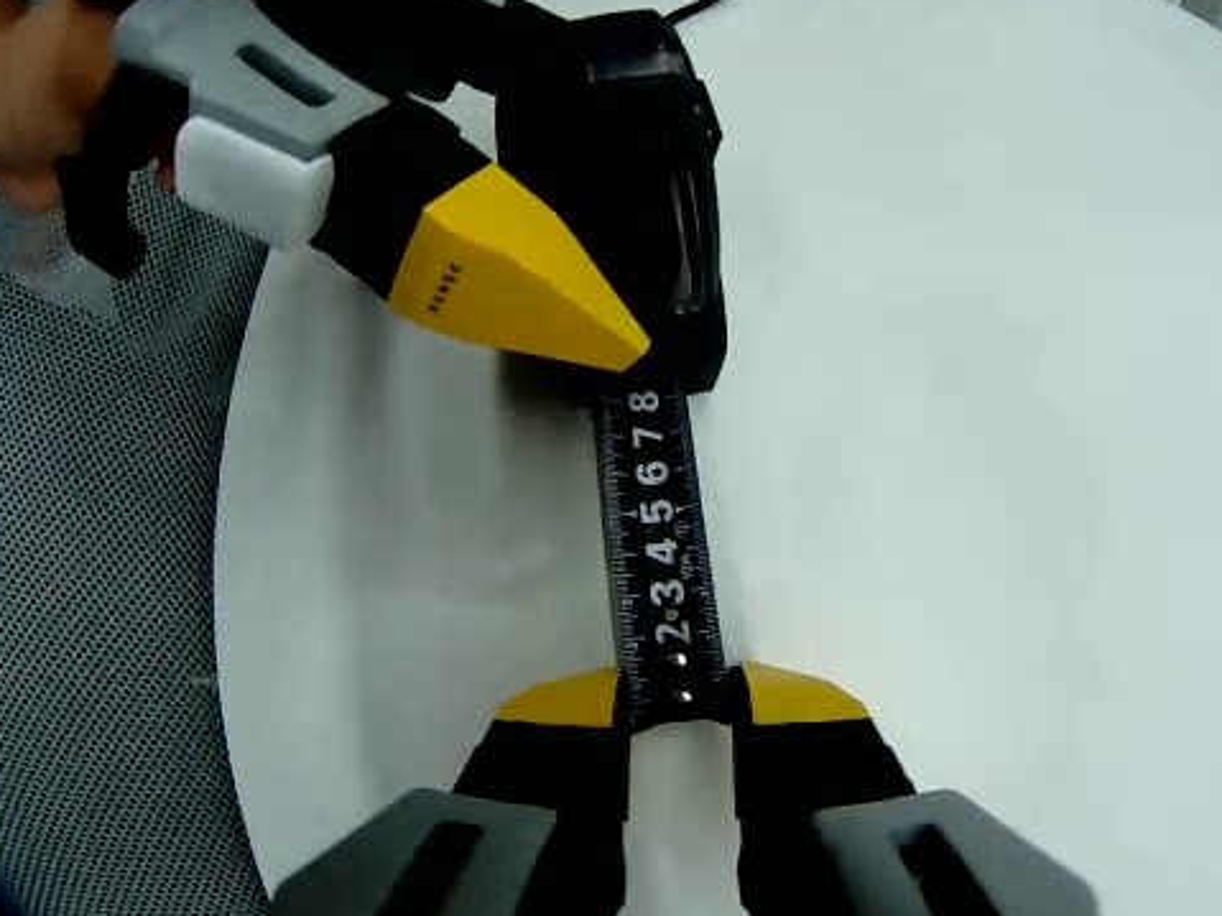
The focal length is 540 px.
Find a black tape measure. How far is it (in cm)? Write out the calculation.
Location: (664, 611)
Endpoints: (609, 558), (705, 544)
Apparent size = sqrt((705 - 609)^2 + (558 - 544)^2) = 97 px
True size ≈ 2.2 cm
Distance = focal length * true size / apparent size = 540 * 2.2 / 97 = 12.2 cm
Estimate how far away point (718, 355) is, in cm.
13.0
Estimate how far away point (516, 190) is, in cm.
8.8
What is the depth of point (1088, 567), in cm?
12.7
